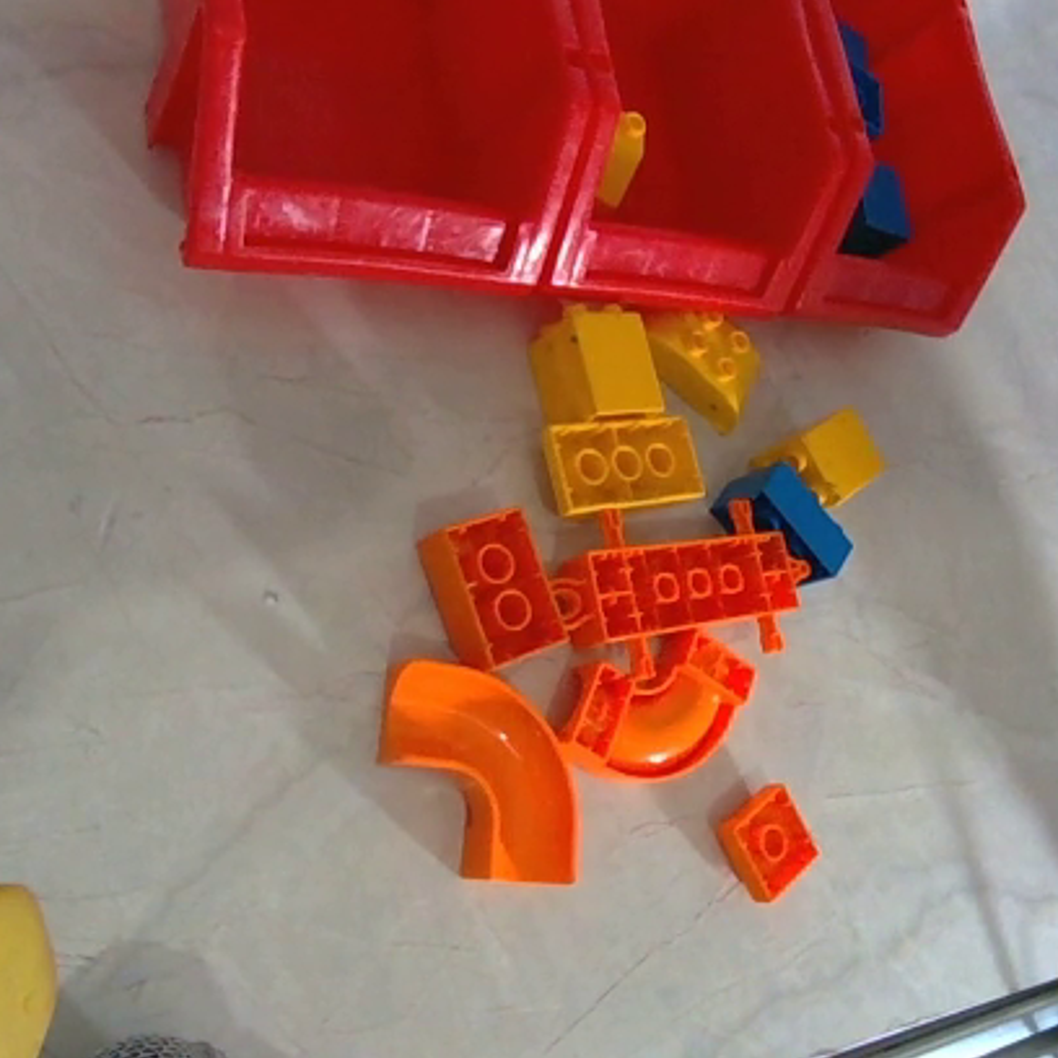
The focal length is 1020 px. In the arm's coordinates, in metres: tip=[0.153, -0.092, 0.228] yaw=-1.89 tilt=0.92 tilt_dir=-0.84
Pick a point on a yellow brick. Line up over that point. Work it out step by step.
Yellow brick: at (836, 460)
Spot straight below the gripper: (105, 903)
Gap right in the picture ≈ 0.254 m
Gap up in the picture ≈ 0.168 m
Picture right, in the arm's axes = (cos(yaw), sin(yaw)) = (cos(-1.89), sin(-1.89)) = (-0.314, -0.949)
Picture up, in the arm's axes = (-sin(yaw), cos(yaw)) = (0.949, -0.314)
Move = gap right × picture right + gap up × picture up = 0.254 × (-0.314, -0.949) + 0.168 × (0.949, -0.314) = (0.080, -0.294) m
Target = tip + move = (0.153, -0.092) + (0.080, -0.294) = (0.233, -0.386) m
Length of the move = √(0.080² + (-0.294)²) = 0.305 m
Lined up before the move (within 0.02 m)? 0.305 ≥ 0.02, so no
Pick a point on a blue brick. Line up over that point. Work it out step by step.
Blue brick: at (784, 504)
Spot straight below the gripper: (105, 903)
Gap right in the picture ≈ 0.224 m
Gap up in the picture ≈ 0.144 m
Picture right, in the arm's axes = (cos(yaw), sin(yaw)) = (cos(-1.89), sin(-1.89)) = (-0.314, -0.949)
Picture up, in the arm's axes = (-sin(yaw), cos(yaw)) = (0.949, -0.314)
Move = gap right × picture right + gap up × picture up = 0.224 × (-0.314, -0.949) + 0.144 × (0.949, -0.314) = (0.066, -0.258) m
Target = tip + move = (0.153, -0.092) + (0.066, -0.258) = (0.219, -0.350) m
Length of the move = √(0.066² + (-0.258)²) = 0.266 m
Lined up before the move (within 0.02 m)? 0.266 ≥ 0.02, so no
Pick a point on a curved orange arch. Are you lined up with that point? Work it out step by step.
Curved orange arch: at (455, 719)
Spot straight below the gripper: (105, 903)
Gap right in the picture ≈ 0.094 m
Gap up in the picture ≈ 0.054 m
Picture right, in the arm's axes = (cos(yaw), sin(yaw)) = (cos(-1.89), sin(-1.89)) = (-0.314, -0.949)
Picture up, in the arm's axes = (-sin(yaw), cos(yaw)) = (0.949, -0.314)
Move = gap right × picture right + gap up × picture up = 0.094 × (-0.314, -0.949) + 0.054 × (0.949, -0.314) = (0.022, -0.106) m
Target = tip + move = (0.153, -0.092) + (0.022, -0.106) = (0.175, -0.198) m
Length of the move = √(0.022² + (-0.106)²) = 0.108 m
Lined up (within 0.02 m)? 0.108 ≥ 0.02, so no
